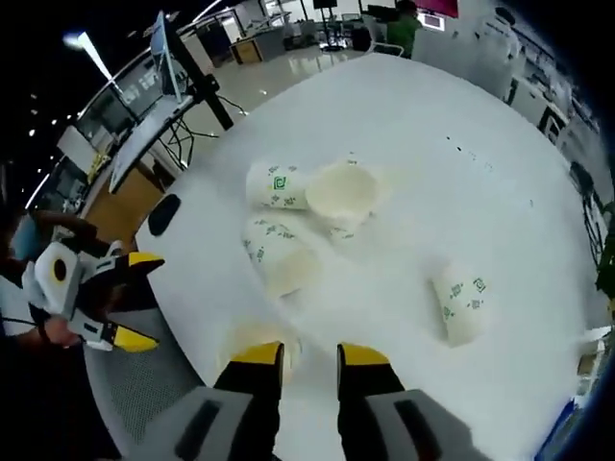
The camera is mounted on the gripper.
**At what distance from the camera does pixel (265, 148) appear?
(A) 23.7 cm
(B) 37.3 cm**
(B)

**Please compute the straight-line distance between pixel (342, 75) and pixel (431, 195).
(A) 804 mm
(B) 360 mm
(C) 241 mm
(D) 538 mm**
(D)

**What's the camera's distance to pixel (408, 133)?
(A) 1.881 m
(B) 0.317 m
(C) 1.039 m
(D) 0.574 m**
(B)

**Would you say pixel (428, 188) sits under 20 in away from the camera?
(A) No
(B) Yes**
(B)

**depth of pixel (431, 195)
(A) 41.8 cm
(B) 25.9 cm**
(B)

